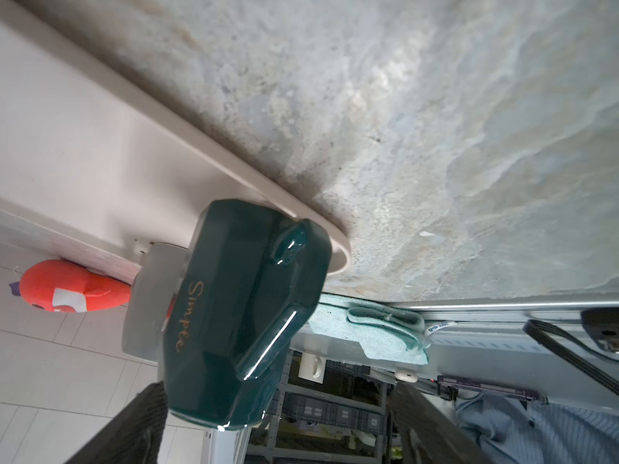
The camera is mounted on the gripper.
Query: Range to point <21, 147> in cm?
Result: 14.9 cm
Query: Does point <529, 388> lie beyond 70 cm of the camera?
Result: no
Query: Compute the norm of the vector from point <21, 147> to point <575, 434>. Give it in cm.
Result: 111.9 cm
Query: Is point <541, 445> in excess of 200 cm from the lens?
Result: no
Query: Please report the distance between the lens and point <575, 434>. Give it in cm.
Result: 69.3 cm
